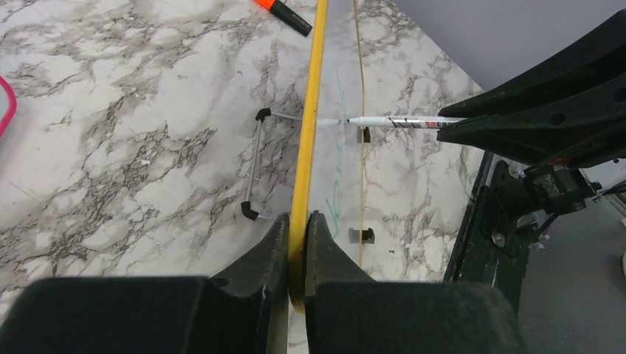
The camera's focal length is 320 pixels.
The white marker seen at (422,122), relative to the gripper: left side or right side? right
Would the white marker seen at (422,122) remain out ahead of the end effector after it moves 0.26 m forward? no
